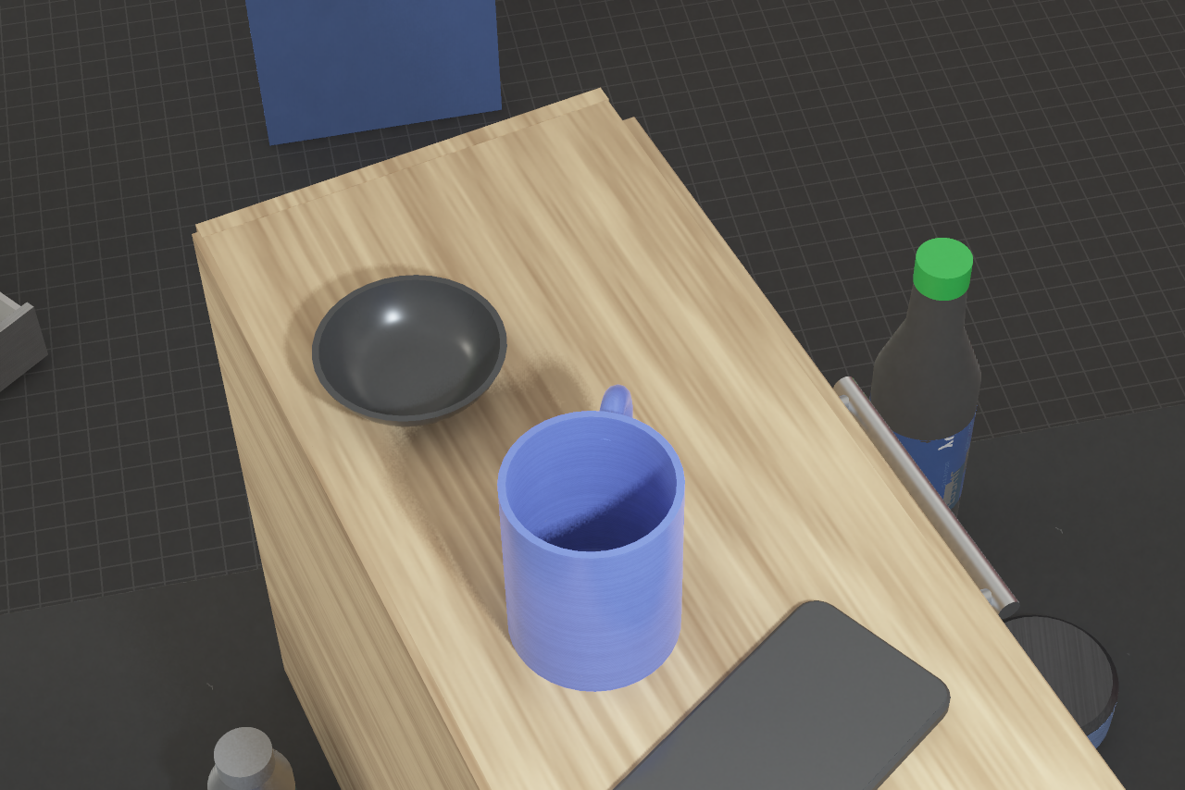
[INFO] closest between the bottle at (933, 370) and the mug at (592, 508): The mug
[INFO] point (602, 528) depth: 35.9 inches
[INFO] lens-to-bowl at (409, 350) distance: 39.1 inches
[INFO] depth difference (point (862, 353) farther than point (215, 286)): 66.3 inches
[INFO] point (431, 483) to the mug at (592, 508) dist: 3.3 inches
